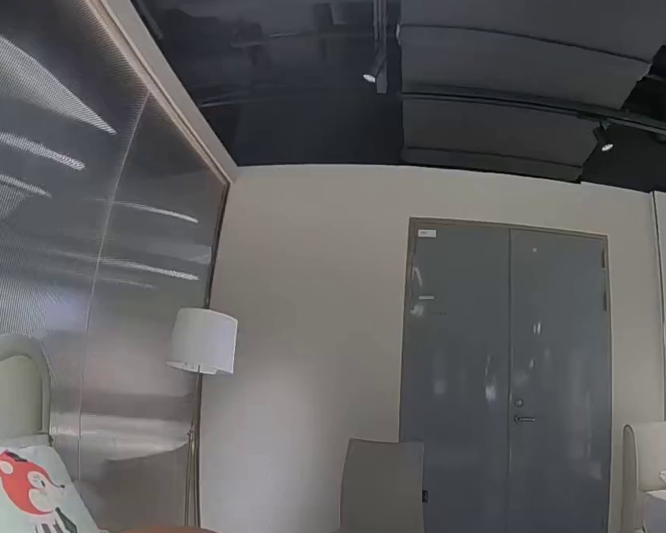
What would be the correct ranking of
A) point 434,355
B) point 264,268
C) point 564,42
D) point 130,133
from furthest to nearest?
point 264,268, point 434,355, point 130,133, point 564,42

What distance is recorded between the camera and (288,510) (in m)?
2.630

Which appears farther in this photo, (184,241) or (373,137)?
(373,137)

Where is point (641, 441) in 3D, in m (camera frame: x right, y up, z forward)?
(1.937, -1.058, 2.197)

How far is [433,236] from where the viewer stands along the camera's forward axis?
310.1 centimetres

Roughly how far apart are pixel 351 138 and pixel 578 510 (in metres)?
3.198

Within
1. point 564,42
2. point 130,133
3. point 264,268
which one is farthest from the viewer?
point 264,268

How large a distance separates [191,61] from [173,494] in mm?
3349

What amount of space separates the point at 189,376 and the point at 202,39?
2628 mm

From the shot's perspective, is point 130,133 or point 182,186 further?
point 182,186

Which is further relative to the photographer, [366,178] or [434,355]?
[366,178]

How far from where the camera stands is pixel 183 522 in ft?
7.995

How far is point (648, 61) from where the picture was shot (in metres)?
1.847

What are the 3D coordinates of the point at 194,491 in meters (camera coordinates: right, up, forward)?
(-0.997, -1.382, 2.670)

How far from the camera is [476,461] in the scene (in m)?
2.543

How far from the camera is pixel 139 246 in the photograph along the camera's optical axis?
95.17 inches

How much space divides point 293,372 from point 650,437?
2.424 metres

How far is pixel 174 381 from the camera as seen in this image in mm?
2672

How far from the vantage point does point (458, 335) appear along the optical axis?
2840mm

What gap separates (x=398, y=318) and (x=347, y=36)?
2192 millimetres

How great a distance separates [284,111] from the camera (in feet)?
12.217

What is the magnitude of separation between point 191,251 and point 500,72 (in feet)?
7.117

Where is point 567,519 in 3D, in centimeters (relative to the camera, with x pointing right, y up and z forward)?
(147.5, -163.5, 228.9)
